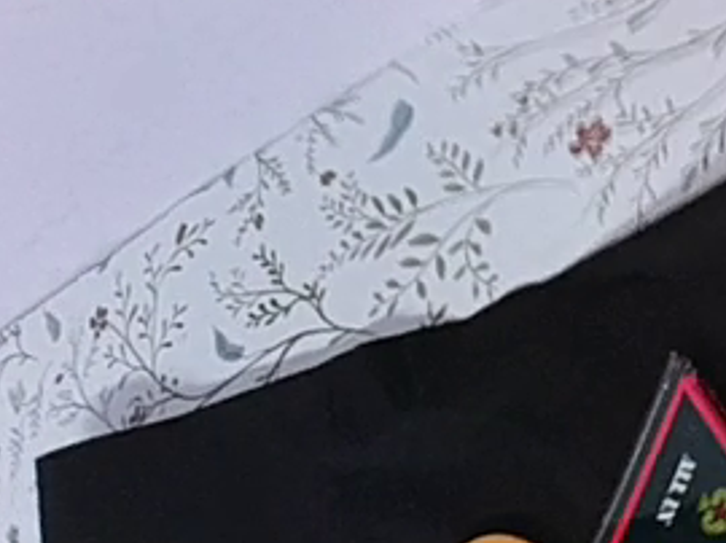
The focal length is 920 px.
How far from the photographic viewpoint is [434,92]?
0.342m

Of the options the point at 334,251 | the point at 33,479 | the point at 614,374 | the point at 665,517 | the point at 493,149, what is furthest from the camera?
the point at 33,479

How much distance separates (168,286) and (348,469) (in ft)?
0.543

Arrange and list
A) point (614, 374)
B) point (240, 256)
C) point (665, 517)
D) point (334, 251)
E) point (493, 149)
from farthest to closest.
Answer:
1. point (240, 256)
2. point (334, 251)
3. point (493, 149)
4. point (614, 374)
5. point (665, 517)

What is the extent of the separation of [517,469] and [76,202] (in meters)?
0.276

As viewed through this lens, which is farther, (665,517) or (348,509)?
(348,509)

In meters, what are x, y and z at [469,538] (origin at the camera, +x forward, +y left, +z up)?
(0.274, -0.032, -0.083)

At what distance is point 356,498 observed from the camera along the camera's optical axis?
310mm

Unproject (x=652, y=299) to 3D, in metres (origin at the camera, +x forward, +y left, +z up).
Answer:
(0.250, -0.081, -0.008)

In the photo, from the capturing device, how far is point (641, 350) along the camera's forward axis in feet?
0.815

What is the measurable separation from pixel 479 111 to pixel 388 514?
5.69 inches

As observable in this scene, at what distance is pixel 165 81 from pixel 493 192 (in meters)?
0.148

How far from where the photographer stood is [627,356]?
25.2cm

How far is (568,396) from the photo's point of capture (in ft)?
0.864

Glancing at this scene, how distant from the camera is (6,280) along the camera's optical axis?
1.690ft

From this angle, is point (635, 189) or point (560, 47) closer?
point (635, 189)

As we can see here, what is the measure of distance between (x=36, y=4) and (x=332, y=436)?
19.2cm

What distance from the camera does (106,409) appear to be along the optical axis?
45.6 centimetres

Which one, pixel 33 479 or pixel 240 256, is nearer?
pixel 240 256

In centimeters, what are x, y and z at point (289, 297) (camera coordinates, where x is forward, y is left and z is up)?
(37.3, 3.0, -1.0)

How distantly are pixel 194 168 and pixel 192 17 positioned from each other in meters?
0.106

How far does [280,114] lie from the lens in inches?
15.50

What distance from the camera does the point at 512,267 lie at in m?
0.295
